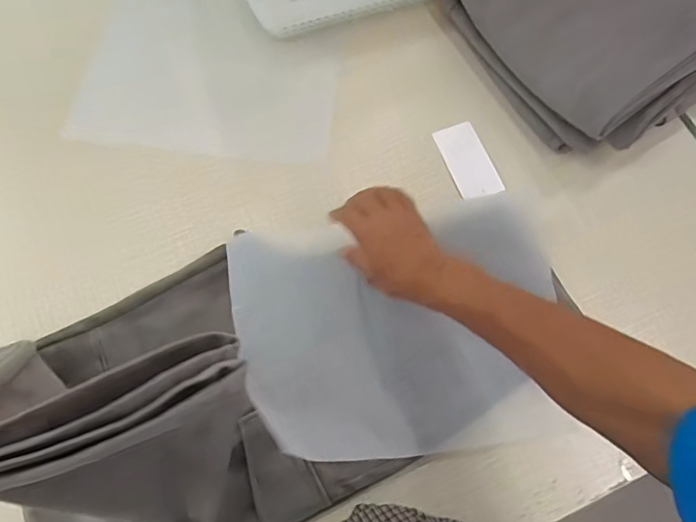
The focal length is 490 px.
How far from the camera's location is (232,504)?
1.651 ft

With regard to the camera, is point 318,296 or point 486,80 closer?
point 318,296

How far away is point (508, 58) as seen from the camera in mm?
627

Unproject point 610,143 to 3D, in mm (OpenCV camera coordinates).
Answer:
(313, -141, 604)

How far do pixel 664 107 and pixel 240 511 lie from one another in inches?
25.61

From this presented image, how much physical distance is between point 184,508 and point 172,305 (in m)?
0.221

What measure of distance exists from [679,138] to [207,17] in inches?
25.08

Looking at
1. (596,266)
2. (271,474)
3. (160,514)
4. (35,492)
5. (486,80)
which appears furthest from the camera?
(486,80)

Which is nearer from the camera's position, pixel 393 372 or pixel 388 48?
pixel 393 372

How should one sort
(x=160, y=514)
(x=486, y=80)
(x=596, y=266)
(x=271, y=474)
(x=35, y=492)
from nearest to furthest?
1. (x=35, y=492)
2. (x=160, y=514)
3. (x=271, y=474)
4. (x=596, y=266)
5. (x=486, y=80)

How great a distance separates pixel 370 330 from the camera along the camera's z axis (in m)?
0.542

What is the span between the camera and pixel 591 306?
59.2cm

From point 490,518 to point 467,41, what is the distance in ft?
1.914

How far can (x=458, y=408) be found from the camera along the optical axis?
0.533m

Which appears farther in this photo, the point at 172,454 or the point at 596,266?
the point at 596,266

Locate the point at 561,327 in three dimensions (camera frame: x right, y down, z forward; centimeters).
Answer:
(15.8, 4.9, 37.3)

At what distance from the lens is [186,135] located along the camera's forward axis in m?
0.640

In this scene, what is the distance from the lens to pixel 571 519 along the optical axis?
0.880 m

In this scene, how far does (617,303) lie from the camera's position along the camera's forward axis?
592mm

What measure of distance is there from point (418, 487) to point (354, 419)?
0.115 m

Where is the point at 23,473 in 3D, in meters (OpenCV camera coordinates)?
(-0.196, 0.128, 0.290)

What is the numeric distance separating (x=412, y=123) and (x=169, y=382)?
456mm

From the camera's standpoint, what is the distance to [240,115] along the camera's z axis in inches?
25.68
